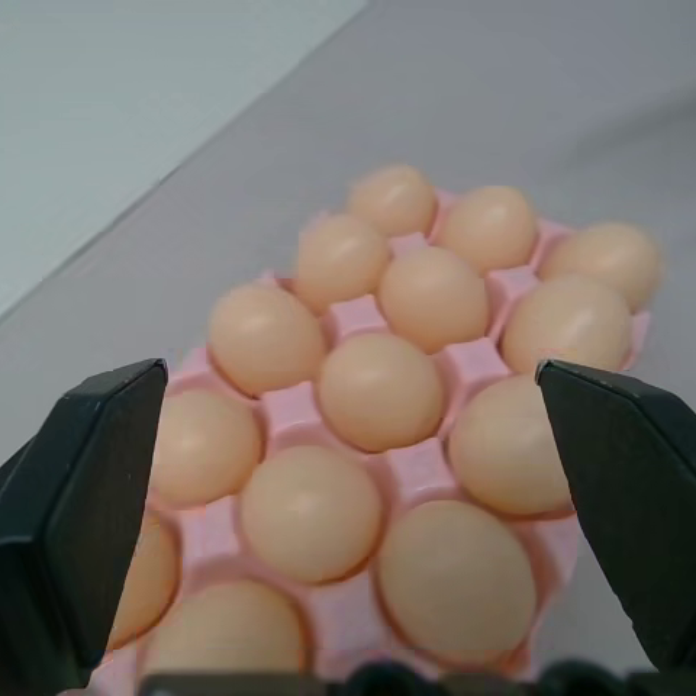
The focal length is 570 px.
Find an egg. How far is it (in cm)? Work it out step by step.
Location: (454, 576)
Endpoints: (396, 523), (518, 645)
Size in pixels = sqrt((518 - 396)^2 + (645 - 523)^2) = 173 px
True size: about 4.1 cm
Depth = focal length * true size / size in pixels = 570 * 4.1 / 173 = 13.5 cm
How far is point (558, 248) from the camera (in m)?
0.222
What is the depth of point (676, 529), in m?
0.068
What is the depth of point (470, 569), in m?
0.138
